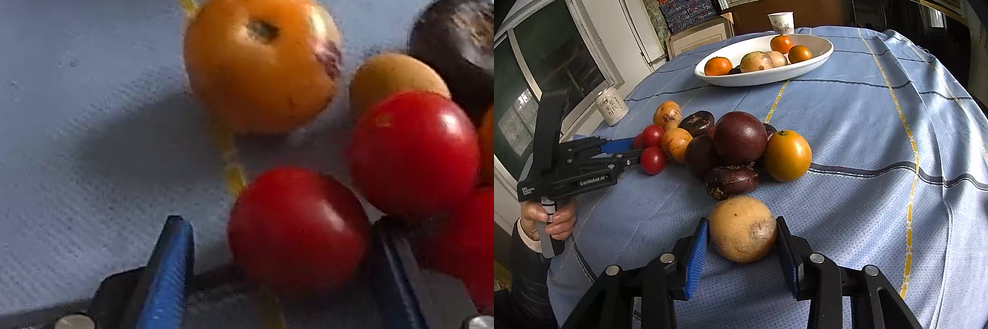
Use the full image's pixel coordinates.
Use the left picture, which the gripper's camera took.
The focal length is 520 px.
Find the depth of the tomato near x=298, y=229.
[A] 0.105 m
[B] 0.400 m
[C] 0.205 m
-> A
how wide would u say the tomato near x=298, y=229 is
[A] 0.008 m
[B] 0.031 m
[C] 0.015 m
-> B
